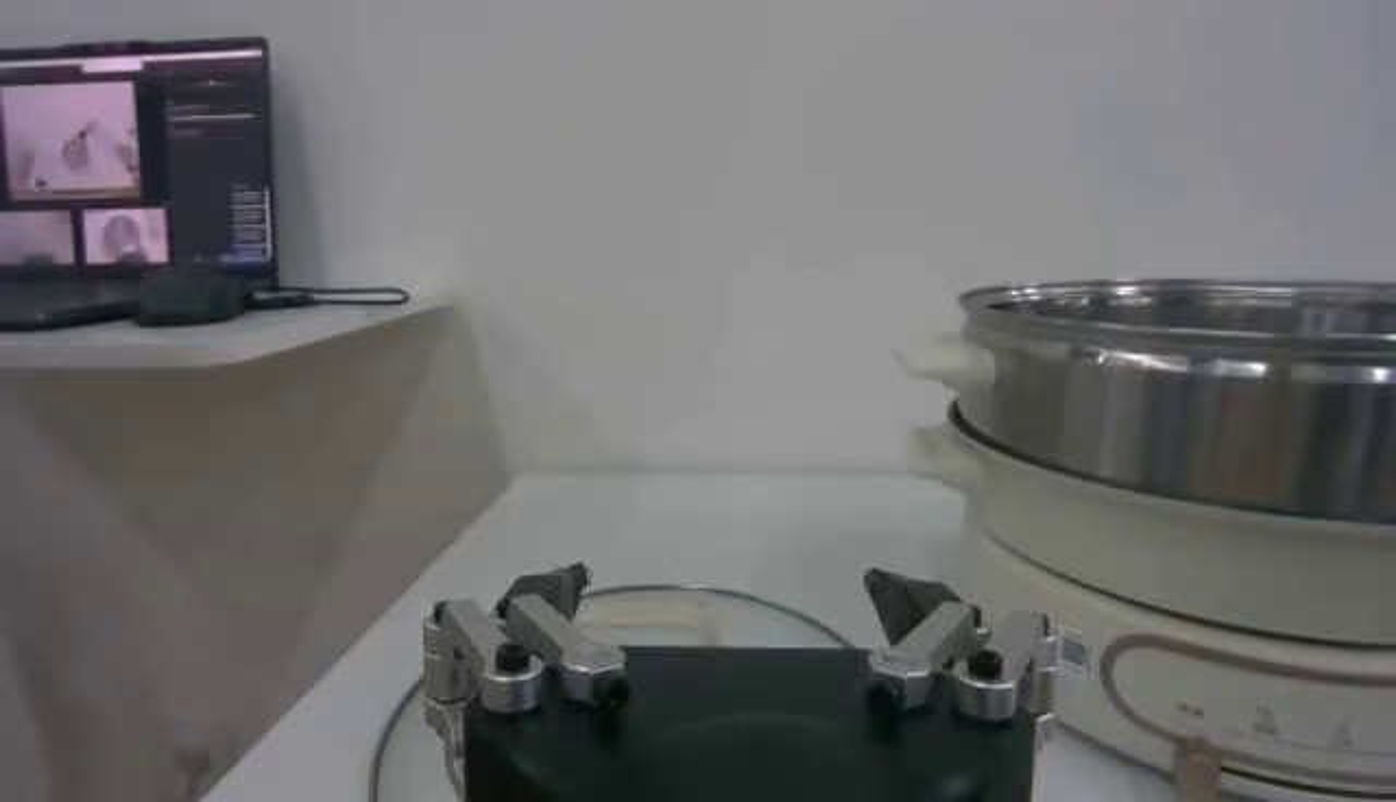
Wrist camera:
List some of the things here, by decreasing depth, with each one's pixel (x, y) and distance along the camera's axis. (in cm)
black laptop: [121, 164]; 74.2 cm
black power adapter: [179, 297]; 53.6 cm
white electric cooker: [1174, 476]; 30.9 cm
stainless steel steamer pot: [1268, 397]; 28.4 cm

